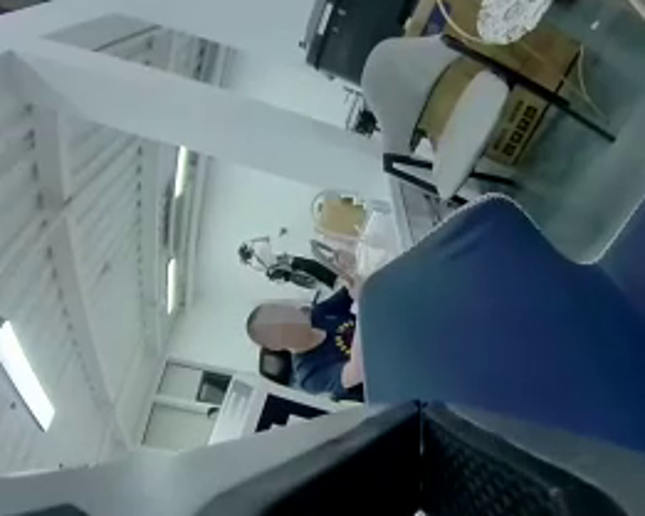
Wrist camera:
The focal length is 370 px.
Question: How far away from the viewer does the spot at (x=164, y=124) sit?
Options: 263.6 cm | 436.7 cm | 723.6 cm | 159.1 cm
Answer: 159.1 cm

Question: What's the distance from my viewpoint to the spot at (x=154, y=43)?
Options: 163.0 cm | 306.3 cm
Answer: 306.3 cm

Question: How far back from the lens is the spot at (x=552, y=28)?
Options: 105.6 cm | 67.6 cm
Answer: 105.6 cm

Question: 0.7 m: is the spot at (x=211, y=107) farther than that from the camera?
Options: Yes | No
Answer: Yes

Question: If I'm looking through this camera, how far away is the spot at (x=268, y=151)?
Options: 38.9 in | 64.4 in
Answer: 64.4 in

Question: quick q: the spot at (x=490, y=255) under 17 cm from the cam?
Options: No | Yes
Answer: No

